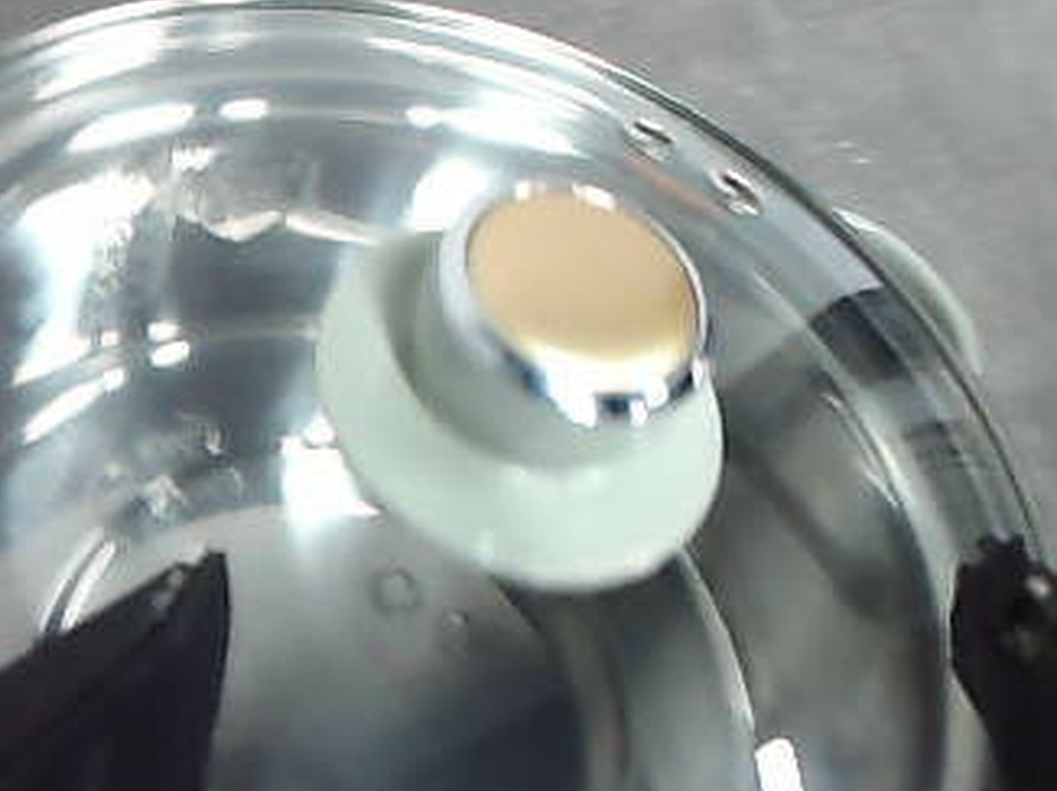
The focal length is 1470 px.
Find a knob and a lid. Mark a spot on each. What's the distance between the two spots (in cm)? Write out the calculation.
Knob: pixel (544, 366), depth ≈ 21.8 cm
Lid: pixel (121, 359), depth ≈ 31.9 cm
Difference across the image ≈ 9.5 cm
Depth difference = 31.9 − 21.8 = 10.1 cm
Straight-line distance = √(difference across the image² + depth difference²) = √(9.5² + 10.1²) = 13.9 cm
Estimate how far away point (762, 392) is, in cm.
34.2
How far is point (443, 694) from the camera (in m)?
0.356
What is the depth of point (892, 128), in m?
0.621
